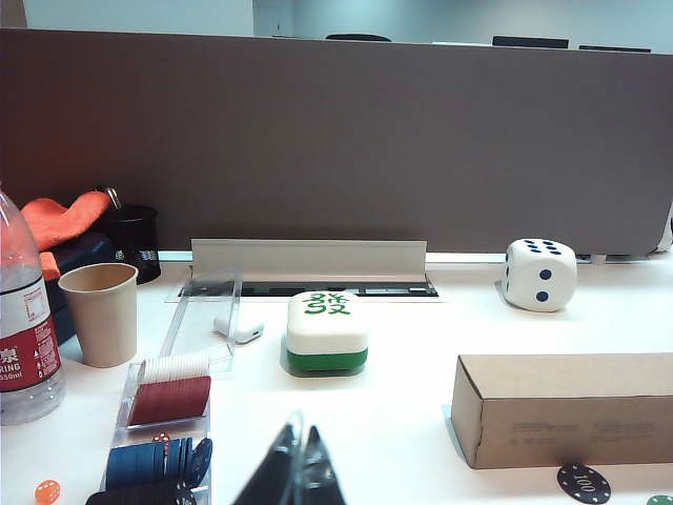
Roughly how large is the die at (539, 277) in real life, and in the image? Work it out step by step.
True size ≈ 10.1 cm
Endpoints: (539, 239), (539, 310)
Apparent size = 310 − 239 = 71 px
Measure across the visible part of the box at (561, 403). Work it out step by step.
True size ≈ 8.8 cm
Endpoints: (561, 355), (562, 463)
Apparent size = √((562 − 561)² + (463 − 355)²) = 108 px
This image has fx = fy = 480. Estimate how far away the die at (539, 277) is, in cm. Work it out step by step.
Distance from the camera = focal length × true size / apparent size = 480 × 10.1 / 71 = 68.3 cm
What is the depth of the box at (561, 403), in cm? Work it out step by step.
Distance from the camera = focal length × true size / apparent size = 480 × 8.8 / 108 = 39.1 cm
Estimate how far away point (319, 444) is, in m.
0.405
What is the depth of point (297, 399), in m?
0.460
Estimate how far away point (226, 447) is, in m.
0.399
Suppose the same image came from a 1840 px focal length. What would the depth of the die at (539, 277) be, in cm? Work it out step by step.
Distance from the camera = focal length × true size / apparent size = 1840 × 10.1 / 71 = 261.7 cm
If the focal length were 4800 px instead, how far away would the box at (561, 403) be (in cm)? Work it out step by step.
Distance from the camera = focal length × true size / apparent size = 4800 × 8.8 / 108 = 391.1 cm
